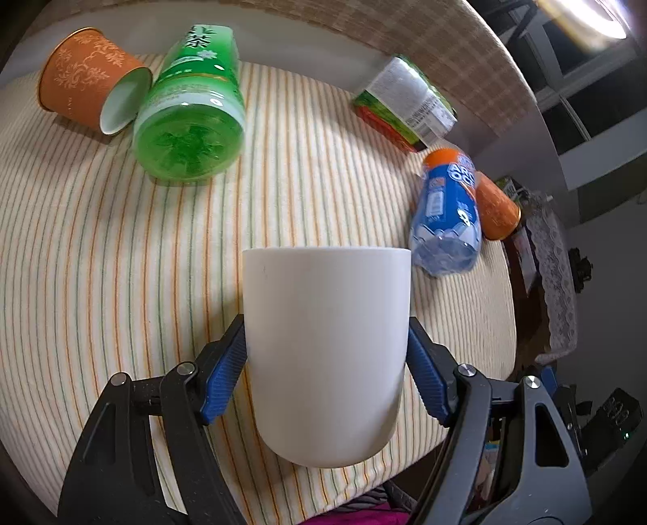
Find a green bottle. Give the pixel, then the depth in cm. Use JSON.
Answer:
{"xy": [189, 114], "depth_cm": 9.0}

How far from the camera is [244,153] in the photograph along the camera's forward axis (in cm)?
16.5

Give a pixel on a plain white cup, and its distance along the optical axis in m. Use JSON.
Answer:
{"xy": [324, 347], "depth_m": 0.076}

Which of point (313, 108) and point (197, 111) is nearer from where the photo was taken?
point (197, 111)

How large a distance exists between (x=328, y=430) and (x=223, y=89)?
15.7 centimetres

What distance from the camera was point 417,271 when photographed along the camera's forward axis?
0.721 ft

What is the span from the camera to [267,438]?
84 millimetres

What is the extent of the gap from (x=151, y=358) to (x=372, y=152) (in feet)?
0.831

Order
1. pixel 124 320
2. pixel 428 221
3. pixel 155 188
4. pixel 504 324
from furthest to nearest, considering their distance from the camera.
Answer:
pixel 504 324, pixel 428 221, pixel 155 188, pixel 124 320

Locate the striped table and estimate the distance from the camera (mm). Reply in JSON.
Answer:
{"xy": [121, 250], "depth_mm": 107}

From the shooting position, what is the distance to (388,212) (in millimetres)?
221

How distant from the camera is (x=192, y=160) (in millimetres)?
119

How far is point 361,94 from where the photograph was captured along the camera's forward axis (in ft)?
0.698

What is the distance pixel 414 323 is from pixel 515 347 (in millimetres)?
366

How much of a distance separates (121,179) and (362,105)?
0.233 metres

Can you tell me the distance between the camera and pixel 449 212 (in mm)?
180

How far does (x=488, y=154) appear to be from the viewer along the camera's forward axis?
475 millimetres

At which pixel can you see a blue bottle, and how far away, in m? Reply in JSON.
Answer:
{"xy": [447, 213], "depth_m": 0.180}

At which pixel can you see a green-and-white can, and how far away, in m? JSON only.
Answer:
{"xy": [408, 105], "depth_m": 0.205}

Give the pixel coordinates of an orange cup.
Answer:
(88, 85)

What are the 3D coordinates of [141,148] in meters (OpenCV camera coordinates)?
(-0.094, -0.056, 0.094)

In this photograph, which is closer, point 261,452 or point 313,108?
point 261,452

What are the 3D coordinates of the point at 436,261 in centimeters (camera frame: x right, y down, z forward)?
(9.6, 0.5, 19.8)
